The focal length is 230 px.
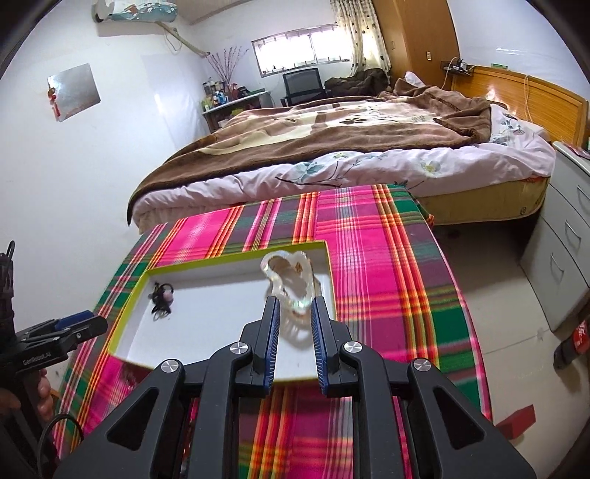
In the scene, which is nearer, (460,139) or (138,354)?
(138,354)

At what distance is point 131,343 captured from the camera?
0.235 m

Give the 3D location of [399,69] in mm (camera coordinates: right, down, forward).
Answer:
(1051, -1767, 1542)

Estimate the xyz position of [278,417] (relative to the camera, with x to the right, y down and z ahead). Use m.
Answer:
(-0.013, 0.145, 0.153)

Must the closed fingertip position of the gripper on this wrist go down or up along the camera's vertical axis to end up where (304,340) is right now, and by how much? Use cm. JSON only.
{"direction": "down", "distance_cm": 5.3}

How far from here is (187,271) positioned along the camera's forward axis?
296mm

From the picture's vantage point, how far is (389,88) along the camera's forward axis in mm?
1824

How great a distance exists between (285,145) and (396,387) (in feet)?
2.866

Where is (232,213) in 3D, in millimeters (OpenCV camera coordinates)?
(-118, -66, 427)

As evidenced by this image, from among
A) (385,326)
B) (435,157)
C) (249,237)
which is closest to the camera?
(385,326)

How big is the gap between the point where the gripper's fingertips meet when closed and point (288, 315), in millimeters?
106

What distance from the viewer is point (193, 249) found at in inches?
14.60

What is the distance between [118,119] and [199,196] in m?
1.342

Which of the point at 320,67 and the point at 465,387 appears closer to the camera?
the point at 465,387

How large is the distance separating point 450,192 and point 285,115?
1174 millimetres

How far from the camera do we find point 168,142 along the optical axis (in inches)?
67.21

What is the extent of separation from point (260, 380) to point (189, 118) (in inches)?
103.34

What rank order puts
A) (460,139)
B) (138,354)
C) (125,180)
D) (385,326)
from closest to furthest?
1. (385,326)
2. (138,354)
3. (460,139)
4. (125,180)

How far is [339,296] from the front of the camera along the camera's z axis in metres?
0.235

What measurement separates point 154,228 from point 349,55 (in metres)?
2.858

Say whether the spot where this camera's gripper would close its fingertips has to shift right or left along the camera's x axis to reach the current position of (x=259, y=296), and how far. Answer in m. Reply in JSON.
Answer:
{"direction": "left", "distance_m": 0.041}

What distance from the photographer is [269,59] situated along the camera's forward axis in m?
2.065

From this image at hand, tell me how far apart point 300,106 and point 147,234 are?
1.684 meters

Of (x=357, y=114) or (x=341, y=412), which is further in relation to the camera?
(x=357, y=114)

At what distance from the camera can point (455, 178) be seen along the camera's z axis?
52.9 cm

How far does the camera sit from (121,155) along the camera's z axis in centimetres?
121.6

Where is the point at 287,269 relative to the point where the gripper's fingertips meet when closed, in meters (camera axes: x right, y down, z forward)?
(-0.008, -0.013, 0.110)
